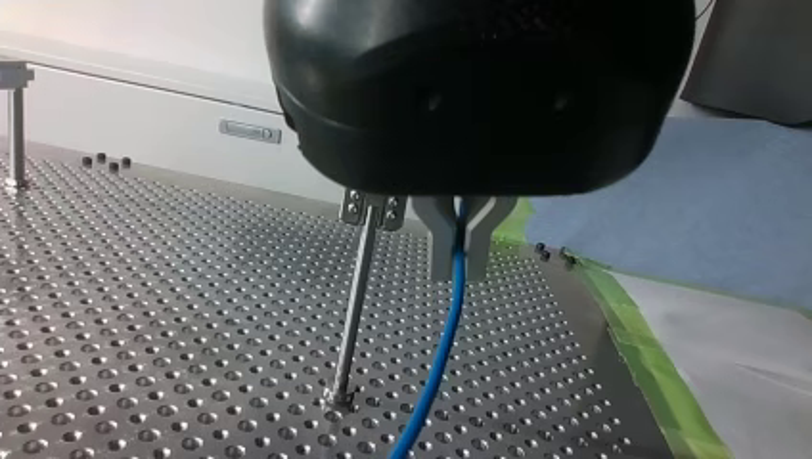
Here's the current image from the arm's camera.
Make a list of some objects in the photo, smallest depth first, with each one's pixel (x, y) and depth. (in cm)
- silver metal post: [339, 393]; 32.2 cm
- green tape: [673, 404]; 40.2 cm
- silver metal post: [16, 132]; 52.7 cm
- green tape: [514, 226]; 73.6 cm
- blue sheet: [726, 205]; 93.8 cm

